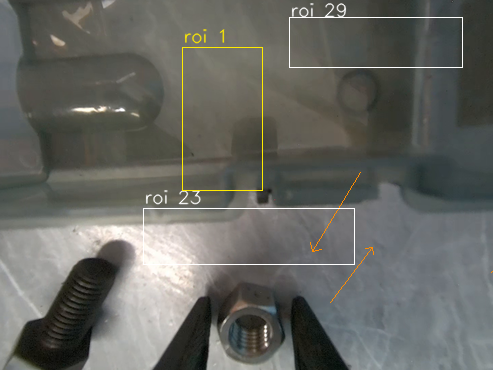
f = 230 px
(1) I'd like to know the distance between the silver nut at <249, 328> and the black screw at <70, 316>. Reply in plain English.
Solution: Around 6.7 cm, point to point.
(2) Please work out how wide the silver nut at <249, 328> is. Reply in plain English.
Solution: That'd be about 2.4 cm.
